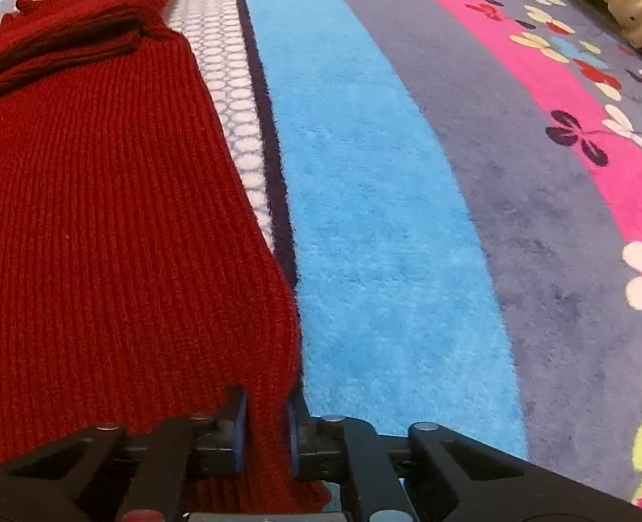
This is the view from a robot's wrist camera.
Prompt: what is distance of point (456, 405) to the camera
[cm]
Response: 17.3 centimetres.

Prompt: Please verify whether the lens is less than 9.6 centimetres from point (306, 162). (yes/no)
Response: No.

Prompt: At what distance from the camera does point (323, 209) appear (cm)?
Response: 22.0 centimetres.

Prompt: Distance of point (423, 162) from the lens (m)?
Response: 0.248 metres.

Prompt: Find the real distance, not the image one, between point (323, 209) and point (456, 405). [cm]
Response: 11.7 centimetres.

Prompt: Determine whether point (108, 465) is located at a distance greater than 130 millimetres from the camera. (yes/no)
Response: No.

